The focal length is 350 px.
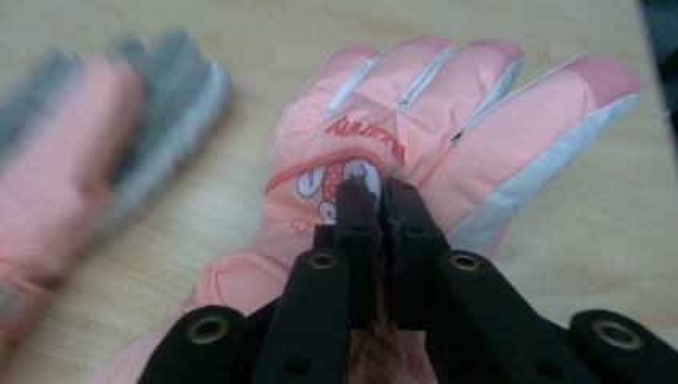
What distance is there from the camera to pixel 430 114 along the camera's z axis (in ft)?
0.430

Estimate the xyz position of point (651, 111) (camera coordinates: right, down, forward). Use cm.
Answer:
(21.9, -5.6, 24.2)

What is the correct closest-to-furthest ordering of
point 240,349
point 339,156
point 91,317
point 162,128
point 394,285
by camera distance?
1. point 240,349
2. point 394,285
3. point 339,156
4. point 91,317
5. point 162,128

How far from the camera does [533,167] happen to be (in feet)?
0.346

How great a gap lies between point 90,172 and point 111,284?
0.054 metres

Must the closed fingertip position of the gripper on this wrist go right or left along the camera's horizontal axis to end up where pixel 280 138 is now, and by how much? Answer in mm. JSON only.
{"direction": "left", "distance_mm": 36}

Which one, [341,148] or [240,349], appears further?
[341,148]

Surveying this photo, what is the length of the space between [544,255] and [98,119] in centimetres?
22.7

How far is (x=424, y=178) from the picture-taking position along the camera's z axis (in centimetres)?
12.8

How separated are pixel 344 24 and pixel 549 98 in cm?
20.4

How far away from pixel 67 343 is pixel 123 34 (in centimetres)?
21.6

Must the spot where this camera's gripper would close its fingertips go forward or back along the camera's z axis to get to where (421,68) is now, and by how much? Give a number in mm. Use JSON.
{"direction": "forward", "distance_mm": 36}

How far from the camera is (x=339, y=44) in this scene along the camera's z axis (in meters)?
0.262

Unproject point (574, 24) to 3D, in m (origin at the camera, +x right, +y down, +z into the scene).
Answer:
(0.199, -0.140, 0.290)

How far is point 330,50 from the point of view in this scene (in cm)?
25.8

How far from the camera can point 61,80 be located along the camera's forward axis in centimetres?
20.7

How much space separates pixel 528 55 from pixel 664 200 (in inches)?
5.31

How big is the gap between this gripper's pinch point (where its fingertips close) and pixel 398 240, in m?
0.035

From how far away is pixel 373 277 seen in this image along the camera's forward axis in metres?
0.080

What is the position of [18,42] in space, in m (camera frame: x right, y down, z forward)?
(-0.227, -0.106, 0.246)

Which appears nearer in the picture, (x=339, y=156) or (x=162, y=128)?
(x=339, y=156)

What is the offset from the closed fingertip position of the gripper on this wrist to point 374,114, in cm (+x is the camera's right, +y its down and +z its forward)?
(0.6, -3.8, 2.8)

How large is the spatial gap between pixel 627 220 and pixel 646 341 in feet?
0.614

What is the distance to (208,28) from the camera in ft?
0.868

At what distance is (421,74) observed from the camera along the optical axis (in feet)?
0.483

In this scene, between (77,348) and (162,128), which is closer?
(77,348)

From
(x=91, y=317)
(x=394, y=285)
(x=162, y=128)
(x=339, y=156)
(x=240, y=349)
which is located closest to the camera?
(x=240, y=349)
